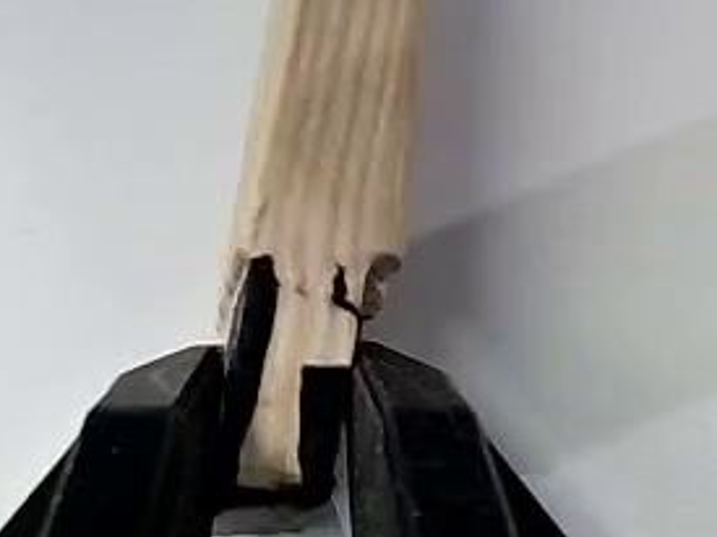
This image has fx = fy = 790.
(1) camera to pixel (483, 321) distance pls
(Unit: millimeters)
Solution: 130 mm
(2) Say the depth of pixel (655, 222). (Unit: millimeters)
Solution: 137 mm
(3) Depth estimate for pixel (267, 473), please. (Unit: millimeters)
Solution: 88 mm
(4) Compute the norm of the vector from pixel (655, 222) to pixel (504, 3). (Unit: millimeters)
Solution: 66 mm
(5) Which is the closer of the two, pixel (108, 241) or pixel (504, 3)?
Solution: pixel (108, 241)
